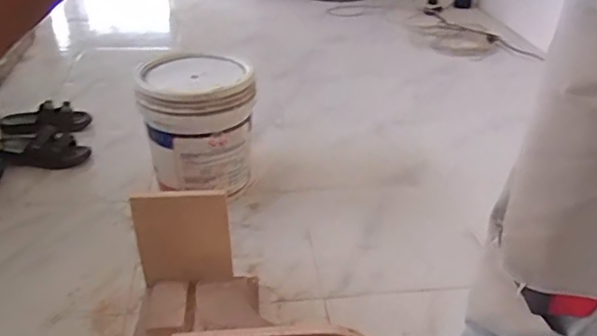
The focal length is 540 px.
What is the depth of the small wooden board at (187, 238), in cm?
110.3
